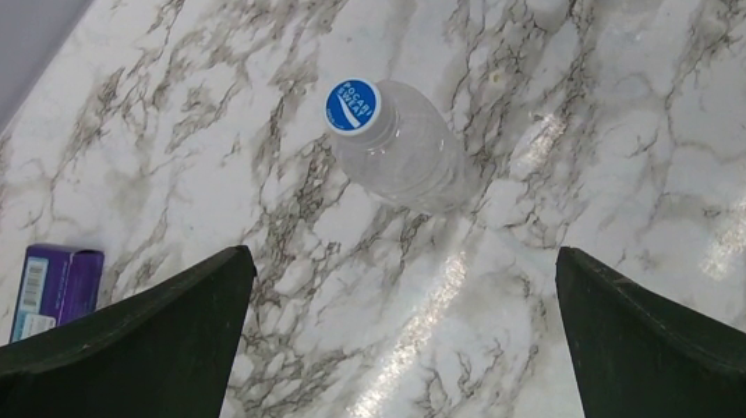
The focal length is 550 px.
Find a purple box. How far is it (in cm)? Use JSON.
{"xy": [60, 275], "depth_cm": 46.5}
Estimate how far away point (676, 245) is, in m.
0.42
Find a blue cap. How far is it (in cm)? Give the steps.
Location: (354, 101)
Opposite edges: (353, 80), (353, 134)
Span in pixels = 134 - 80 = 54 px
Real span ≈ 2.6 cm
Depth = focal length * real span / span in pixels = 550 * 2.6 / 54 = 26.5 cm
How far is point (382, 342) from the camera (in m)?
0.45
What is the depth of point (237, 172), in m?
0.49
